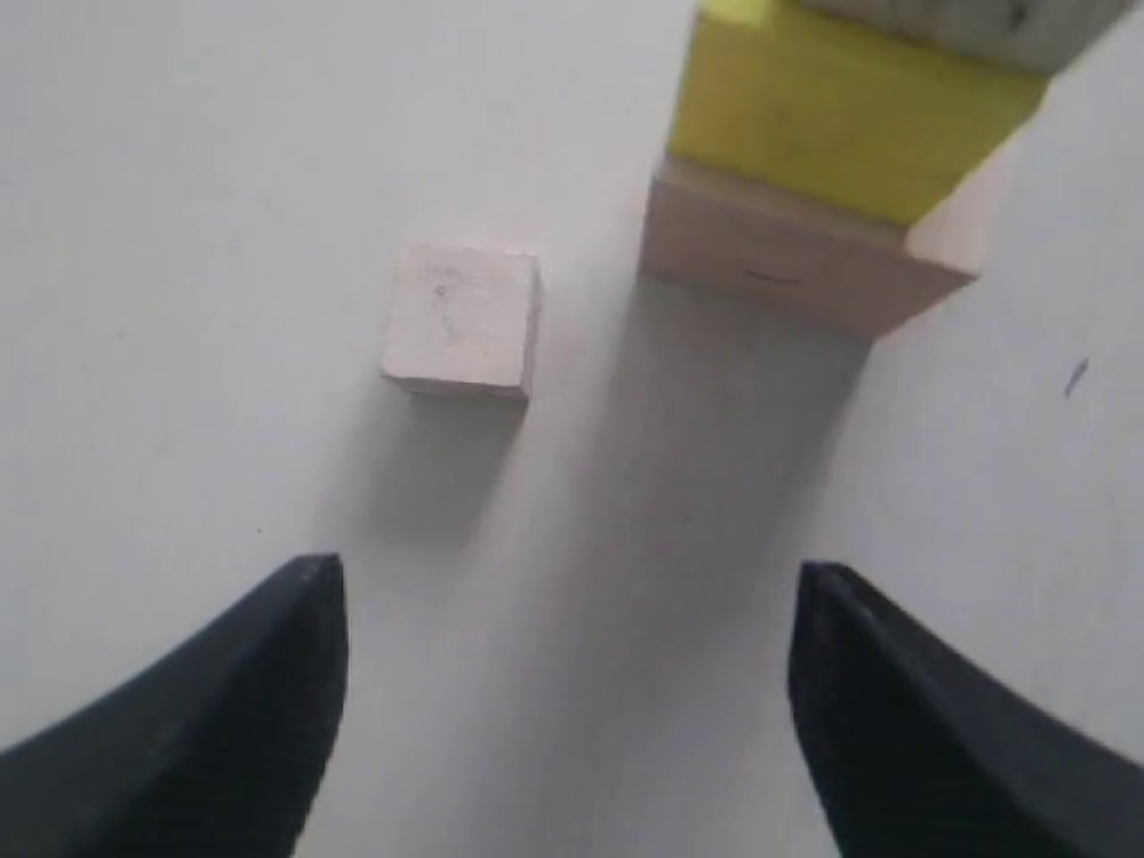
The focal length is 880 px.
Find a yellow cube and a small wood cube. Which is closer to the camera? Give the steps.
Yellow cube: at (855, 117), depth: about 16.5 cm
Small wood cube: at (462, 326), depth: about 24.7 cm
Depths: 16.5 < 24.7
Closer to the camera: yellow cube
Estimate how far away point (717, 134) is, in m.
0.19
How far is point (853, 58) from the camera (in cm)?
15.0
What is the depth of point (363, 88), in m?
0.30
